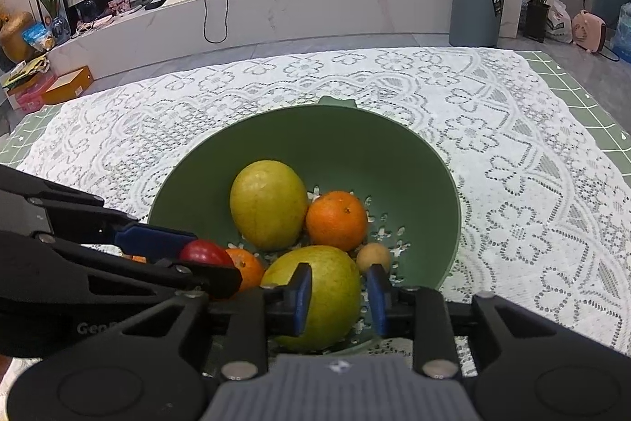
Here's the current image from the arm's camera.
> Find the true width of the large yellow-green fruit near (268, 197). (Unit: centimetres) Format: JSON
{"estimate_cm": 5.7}
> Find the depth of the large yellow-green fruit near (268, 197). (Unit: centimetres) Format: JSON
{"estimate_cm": 23.6}
